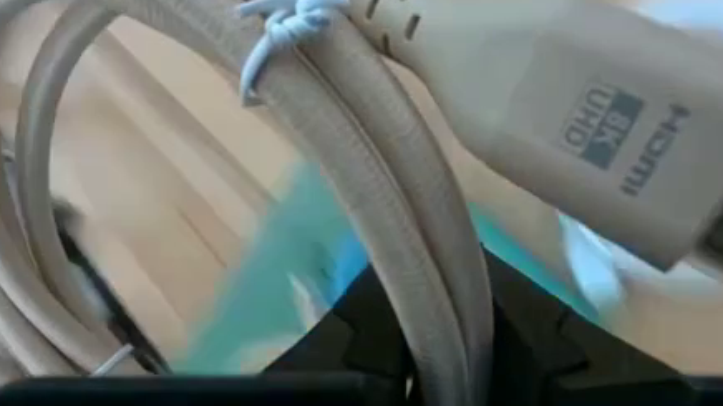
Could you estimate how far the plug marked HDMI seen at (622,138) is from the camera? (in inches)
2.5 inches
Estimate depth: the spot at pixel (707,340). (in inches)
9.8 inches
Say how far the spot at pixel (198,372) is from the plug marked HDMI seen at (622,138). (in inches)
17.3 inches
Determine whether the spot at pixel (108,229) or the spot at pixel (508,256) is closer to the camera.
the spot at pixel (508,256)
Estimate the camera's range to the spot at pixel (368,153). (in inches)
2.7 inches
